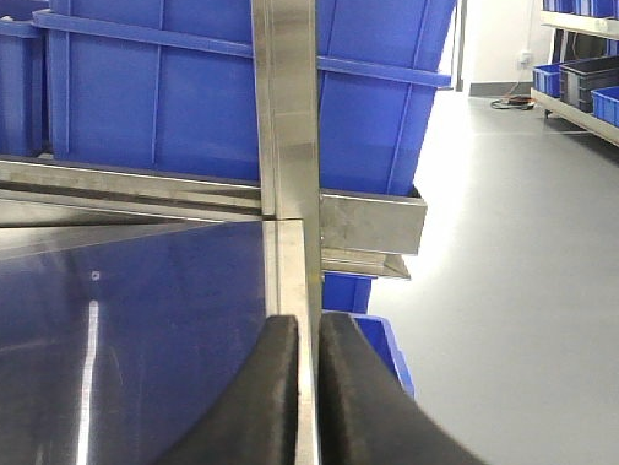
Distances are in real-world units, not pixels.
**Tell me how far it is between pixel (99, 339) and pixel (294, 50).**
Around 323 millimeters.

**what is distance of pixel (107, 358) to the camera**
Around 421 millimeters.

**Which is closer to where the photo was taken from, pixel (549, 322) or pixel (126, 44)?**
Pixel (126, 44).

